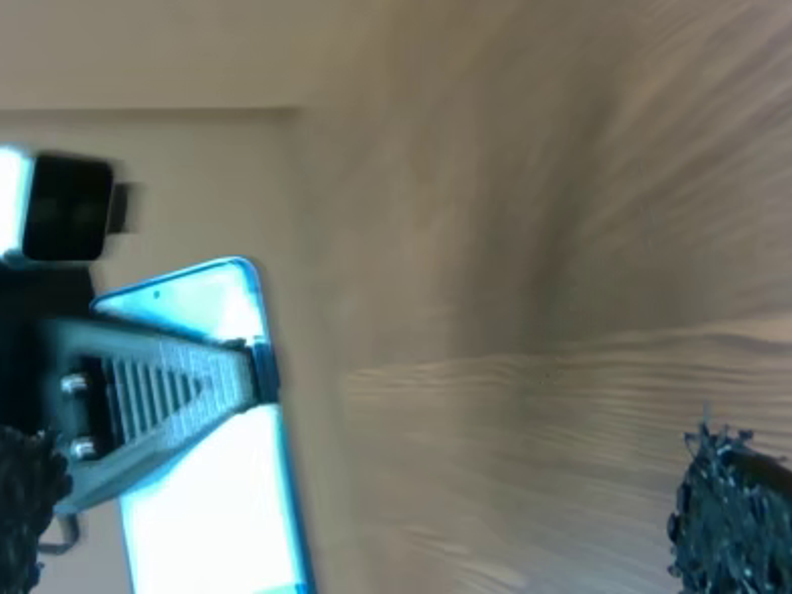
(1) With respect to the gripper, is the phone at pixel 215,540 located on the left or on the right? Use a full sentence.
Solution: For alignment with the phone at pixel 215,540, the direction of travel is left.
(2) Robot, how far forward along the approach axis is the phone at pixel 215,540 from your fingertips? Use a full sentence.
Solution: Only counting the approach direction, the phone at pixel 215,540 is forward of the fingertip plane by 7.6 centimetres.
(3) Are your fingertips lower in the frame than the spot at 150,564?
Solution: No.
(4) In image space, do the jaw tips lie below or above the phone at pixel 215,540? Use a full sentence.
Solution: The jaw tips appear above the phone at pixel 215,540 in the photo.
